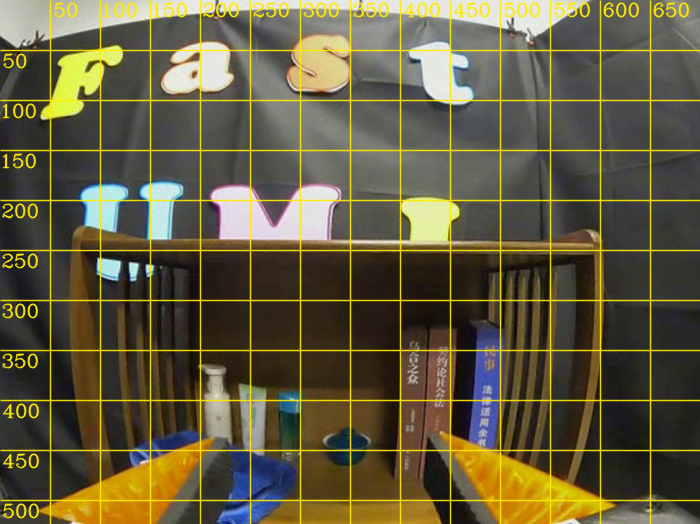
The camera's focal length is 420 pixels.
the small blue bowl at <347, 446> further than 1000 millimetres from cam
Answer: no
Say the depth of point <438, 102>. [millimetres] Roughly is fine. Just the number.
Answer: 1198
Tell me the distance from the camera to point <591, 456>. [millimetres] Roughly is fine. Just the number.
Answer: 812
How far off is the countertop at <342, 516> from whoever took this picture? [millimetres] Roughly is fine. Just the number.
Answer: 430
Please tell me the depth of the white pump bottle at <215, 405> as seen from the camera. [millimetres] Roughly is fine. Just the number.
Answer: 596
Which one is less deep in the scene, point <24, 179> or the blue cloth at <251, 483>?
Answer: blue cloth at <251, 483>
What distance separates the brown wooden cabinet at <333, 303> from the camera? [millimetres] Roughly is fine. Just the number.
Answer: 715
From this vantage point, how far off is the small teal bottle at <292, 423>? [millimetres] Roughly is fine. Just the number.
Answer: 601
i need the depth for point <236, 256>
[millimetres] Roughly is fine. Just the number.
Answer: 433
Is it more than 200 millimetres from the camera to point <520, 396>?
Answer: yes
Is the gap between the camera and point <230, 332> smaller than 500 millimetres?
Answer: no
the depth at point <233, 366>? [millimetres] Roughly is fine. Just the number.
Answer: 707
